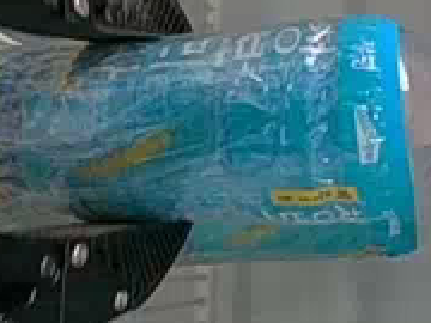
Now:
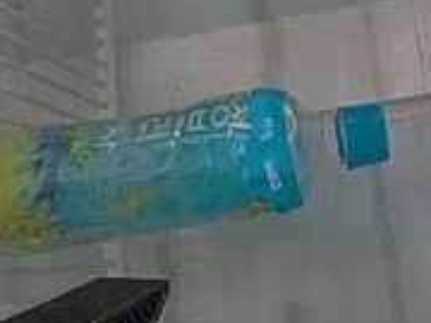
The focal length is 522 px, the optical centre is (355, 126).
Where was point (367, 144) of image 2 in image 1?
out of view
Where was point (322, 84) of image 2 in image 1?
hidden
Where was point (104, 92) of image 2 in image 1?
hidden
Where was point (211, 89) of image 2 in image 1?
hidden
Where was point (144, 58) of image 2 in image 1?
hidden
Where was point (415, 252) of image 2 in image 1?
out of view
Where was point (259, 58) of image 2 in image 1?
hidden
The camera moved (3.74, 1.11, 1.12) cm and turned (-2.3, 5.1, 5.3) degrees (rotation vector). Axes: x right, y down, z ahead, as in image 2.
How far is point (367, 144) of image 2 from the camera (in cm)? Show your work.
Same point in image 1: out of view, so can't triangulate
Depth by eye ~ 25.1 cm
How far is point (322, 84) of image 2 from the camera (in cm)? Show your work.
Same point in image 1: hidden, so can't triangulate
Depth by eye ~ 41.4 cm
